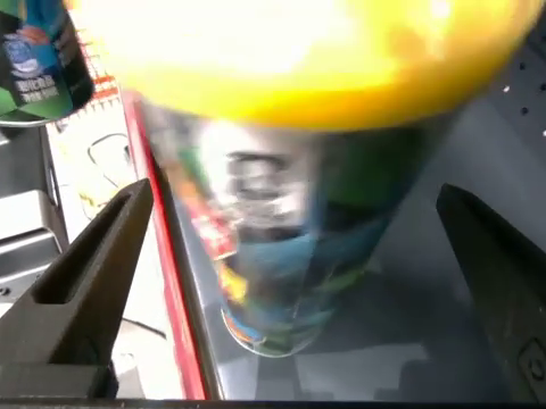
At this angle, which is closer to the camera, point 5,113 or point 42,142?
point 5,113

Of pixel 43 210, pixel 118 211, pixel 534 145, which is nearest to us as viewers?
pixel 118 211

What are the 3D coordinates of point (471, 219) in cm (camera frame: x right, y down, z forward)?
(5.3, 0.4, 9.9)

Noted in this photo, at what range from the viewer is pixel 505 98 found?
0.302 meters

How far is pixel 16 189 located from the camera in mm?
393

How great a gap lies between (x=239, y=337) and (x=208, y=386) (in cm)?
3.5

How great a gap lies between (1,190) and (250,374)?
34.6 centimetres

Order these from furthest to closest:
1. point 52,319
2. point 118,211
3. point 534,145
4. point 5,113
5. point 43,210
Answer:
point 43,210 → point 534,145 → point 5,113 → point 118,211 → point 52,319

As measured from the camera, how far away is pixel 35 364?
0.061 m

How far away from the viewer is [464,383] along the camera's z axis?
20.9 cm

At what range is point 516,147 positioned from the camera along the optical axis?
0.277 metres

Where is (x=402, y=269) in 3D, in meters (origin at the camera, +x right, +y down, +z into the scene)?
(0.084, 0.043, 0.241)

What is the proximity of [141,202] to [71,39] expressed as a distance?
0.137 metres

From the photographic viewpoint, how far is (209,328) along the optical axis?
22.9cm

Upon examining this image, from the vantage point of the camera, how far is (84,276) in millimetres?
83

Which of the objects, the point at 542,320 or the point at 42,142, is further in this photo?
the point at 42,142

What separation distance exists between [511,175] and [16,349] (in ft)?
0.984

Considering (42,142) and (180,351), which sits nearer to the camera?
(180,351)

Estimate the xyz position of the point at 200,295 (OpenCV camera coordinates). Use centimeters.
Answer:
(-4.6, 5.9, 23.8)

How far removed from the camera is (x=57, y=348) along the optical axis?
66 millimetres

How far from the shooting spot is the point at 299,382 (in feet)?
0.695

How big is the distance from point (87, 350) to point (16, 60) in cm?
16.5
